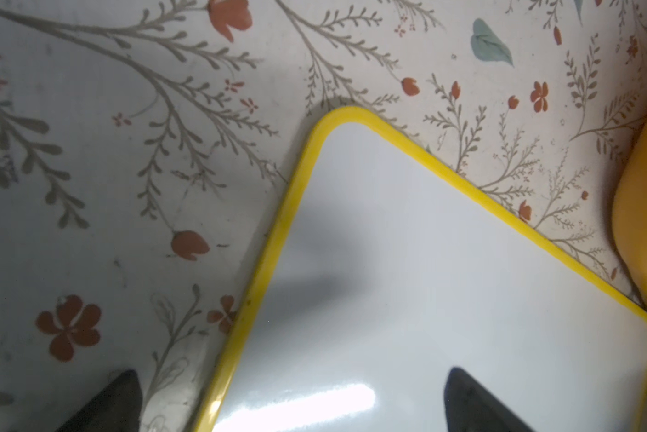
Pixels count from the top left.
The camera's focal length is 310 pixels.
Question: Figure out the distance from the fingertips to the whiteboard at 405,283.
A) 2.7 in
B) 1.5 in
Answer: A

